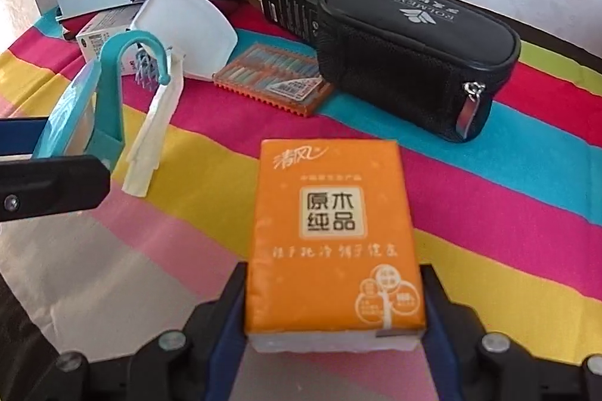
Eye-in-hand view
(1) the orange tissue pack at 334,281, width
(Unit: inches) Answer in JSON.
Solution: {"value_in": 1.9}
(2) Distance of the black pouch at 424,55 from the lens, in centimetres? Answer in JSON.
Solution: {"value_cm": 14.7}
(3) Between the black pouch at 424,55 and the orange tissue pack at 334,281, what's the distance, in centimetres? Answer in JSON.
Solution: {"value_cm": 10.2}
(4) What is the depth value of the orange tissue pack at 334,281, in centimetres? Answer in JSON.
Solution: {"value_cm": 9.6}
